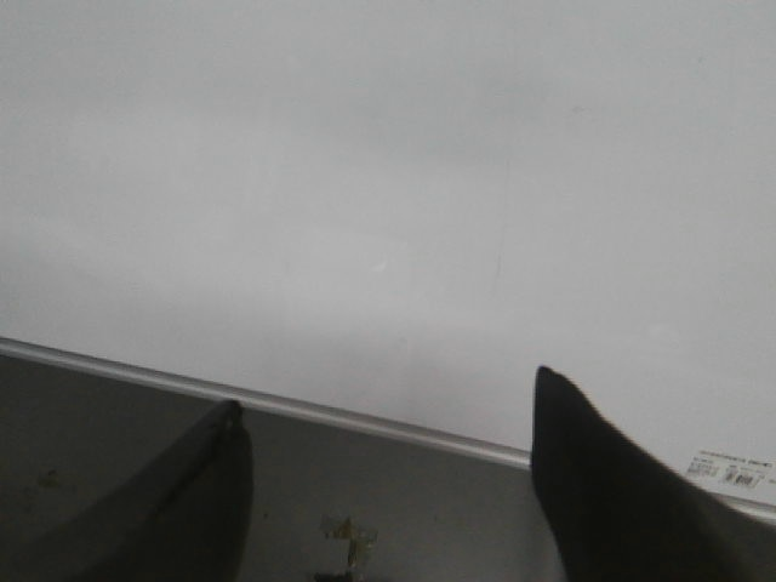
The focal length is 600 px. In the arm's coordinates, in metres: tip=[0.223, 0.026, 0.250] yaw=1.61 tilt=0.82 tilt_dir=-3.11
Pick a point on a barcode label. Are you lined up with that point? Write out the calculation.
Barcode label: pixel (730, 471)
Going straight down, the gripper lands at: (394, 559)
Offset right in the image ~ 0.224 m
Offset up in the image ~ 0.037 m
Image right, in the arm's axes = (cos(yaw), sin(yaw)) = (cos(1.61), sin(1.61)) = (-0.039, 0.999)
Image up, in the arm's axes = (-sin(yaw), cos(yaw)) = (-0.999, -0.039)
Move = offset right * image right + offset up * image up = 0.224 * (-0.039, 0.999) + 0.037 * (-0.999, -0.039) = (-0.046, 0.222) m
Target = tip + move = (0.223, 0.026) + (-0.046, 0.222) = (0.177, 0.248) m
Distance to move = sqrt((-0.046)**2 + 0.222**2) = 0.227 m
Lined up (within 0.02 m)? 0.227 >= 0.02, so no
